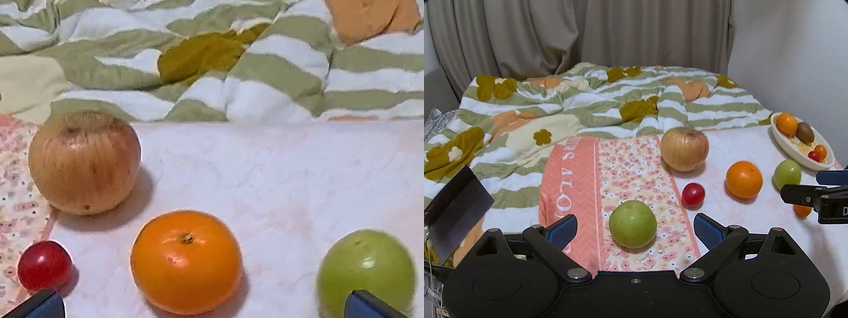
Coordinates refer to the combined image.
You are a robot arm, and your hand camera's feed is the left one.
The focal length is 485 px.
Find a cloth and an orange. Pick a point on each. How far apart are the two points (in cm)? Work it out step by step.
Cloth: at (273, 172), depth ≈ 32.9 cm
Orange: at (186, 262), depth ≈ 23.5 cm
Offset across the image ≈ 7.3 cm
Depth offset = 32.9 − 23.5 = 9.4 cm
Distance = √(offset across the image² + depth offset²) = √(7.3² + 9.4²) = 11.9 cm
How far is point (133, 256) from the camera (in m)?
0.248
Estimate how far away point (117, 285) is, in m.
0.274
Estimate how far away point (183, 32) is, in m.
0.880
